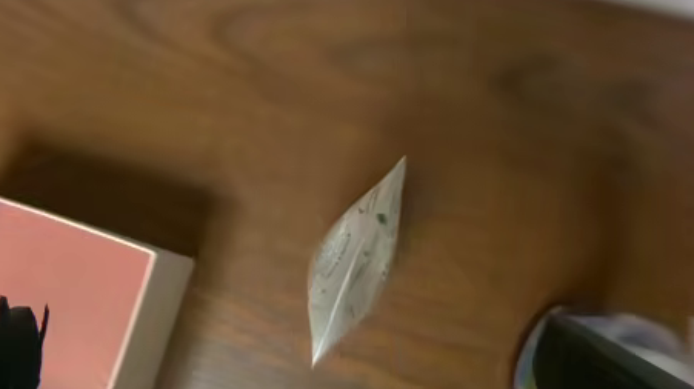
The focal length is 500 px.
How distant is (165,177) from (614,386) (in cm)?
35.9

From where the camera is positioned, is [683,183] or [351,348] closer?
[351,348]

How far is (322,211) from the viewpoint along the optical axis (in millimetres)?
385

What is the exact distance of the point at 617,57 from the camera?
41.5 centimetres

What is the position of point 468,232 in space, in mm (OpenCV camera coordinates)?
(89, 28, 387)

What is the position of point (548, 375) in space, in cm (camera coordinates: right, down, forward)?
(3.6, 3.3, 9.7)

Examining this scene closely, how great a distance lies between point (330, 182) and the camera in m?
0.390

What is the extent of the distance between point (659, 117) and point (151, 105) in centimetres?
39.9

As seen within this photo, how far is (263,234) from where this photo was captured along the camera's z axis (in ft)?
1.249

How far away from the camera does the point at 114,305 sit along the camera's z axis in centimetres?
36.5

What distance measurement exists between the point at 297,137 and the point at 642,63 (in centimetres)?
27.7

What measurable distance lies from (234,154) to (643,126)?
315mm

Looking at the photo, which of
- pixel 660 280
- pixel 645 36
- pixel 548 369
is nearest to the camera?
pixel 548 369

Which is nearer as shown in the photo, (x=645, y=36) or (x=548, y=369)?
(x=548, y=369)

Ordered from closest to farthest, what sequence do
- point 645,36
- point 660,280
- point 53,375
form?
point 53,375
point 660,280
point 645,36

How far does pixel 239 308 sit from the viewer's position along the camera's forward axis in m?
0.370

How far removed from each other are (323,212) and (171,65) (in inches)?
7.04

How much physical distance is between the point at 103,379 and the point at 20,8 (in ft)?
1.074

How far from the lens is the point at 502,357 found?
37.3 cm

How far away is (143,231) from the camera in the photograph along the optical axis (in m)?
0.377

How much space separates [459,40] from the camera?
41.4 cm

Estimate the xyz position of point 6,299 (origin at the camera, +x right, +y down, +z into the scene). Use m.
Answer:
(-0.264, 0.082, 0.362)

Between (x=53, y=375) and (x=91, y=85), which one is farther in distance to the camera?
(x=91, y=85)
